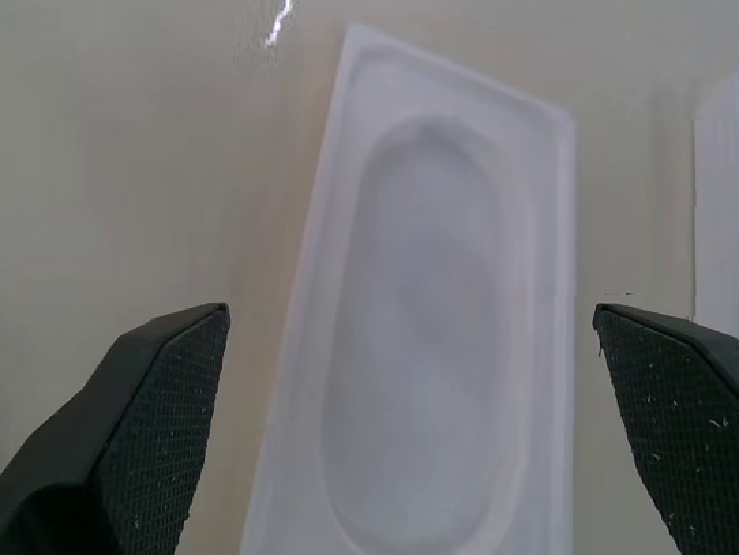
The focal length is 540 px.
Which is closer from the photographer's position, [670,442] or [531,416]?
[670,442]

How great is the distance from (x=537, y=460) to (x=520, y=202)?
3.49 inches

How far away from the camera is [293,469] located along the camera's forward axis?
137mm

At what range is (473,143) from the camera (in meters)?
0.20

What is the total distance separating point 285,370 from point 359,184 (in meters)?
0.06

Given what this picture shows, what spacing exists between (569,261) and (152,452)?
0.544 feet

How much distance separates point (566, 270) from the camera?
195 millimetres

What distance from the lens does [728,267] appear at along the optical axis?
20.8cm

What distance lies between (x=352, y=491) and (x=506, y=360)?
0.07 m

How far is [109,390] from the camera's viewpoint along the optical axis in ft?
0.21

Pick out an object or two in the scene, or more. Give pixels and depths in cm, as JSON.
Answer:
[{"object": "thin moulded insert", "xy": [441, 342], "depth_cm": 16.7}]

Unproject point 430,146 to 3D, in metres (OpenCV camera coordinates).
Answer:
(0.021, -0.046, 0.187)

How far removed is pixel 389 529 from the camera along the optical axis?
14.6 cm

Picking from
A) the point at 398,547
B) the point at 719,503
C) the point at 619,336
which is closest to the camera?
the point at 719,503

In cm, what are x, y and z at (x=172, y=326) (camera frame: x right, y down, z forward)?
(-3.1, 0.8, 8.4)

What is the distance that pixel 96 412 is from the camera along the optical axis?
6.2 centimetres

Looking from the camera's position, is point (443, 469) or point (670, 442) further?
point (443, 469)

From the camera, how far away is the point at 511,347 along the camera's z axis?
0.18 m
